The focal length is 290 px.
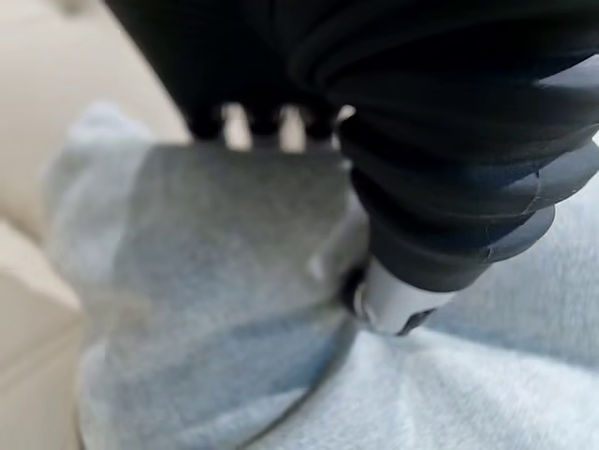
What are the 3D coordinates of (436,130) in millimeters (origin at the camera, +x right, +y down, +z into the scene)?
(26, -22, 59)

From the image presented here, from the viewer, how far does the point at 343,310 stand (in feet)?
0.312

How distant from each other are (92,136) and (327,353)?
0.118 meters

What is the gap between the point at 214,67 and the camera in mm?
94

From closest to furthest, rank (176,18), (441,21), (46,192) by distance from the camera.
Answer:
1. (441,21)
2. (176,18)
3. (46,192)

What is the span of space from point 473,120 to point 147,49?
9.3 centimetres

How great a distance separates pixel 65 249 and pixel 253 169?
0.073m

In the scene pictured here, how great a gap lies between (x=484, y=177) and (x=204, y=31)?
84mm

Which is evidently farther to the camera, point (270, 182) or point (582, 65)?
point (270, 182)

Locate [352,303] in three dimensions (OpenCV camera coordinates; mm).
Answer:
(15, 20, 94)

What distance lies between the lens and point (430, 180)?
6.3 cm

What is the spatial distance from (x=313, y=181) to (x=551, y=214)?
65 millimetres

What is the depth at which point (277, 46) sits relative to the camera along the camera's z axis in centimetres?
6.4

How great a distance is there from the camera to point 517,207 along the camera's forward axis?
6.2 cm

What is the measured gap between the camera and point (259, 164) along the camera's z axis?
0.105 m

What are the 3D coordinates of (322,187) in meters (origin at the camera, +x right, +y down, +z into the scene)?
(0.006, -0.018, 0.098)

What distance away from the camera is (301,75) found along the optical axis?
6.6 centimetres

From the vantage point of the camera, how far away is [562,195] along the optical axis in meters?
0.064

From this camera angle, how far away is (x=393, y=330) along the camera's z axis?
92 millimetres

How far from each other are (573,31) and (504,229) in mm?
38

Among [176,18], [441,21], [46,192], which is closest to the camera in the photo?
[441,21]

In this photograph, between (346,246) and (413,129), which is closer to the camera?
(413,129)

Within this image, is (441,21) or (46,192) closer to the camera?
(441,21)
